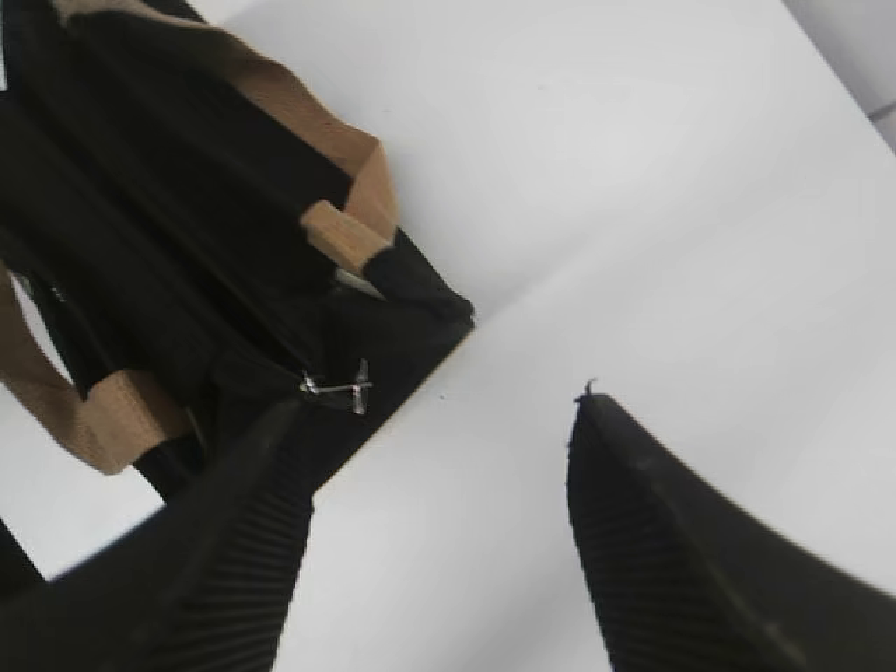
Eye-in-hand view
The gap between the jaw tips and the black bag @ column 154, row 226 is about eleven inches.
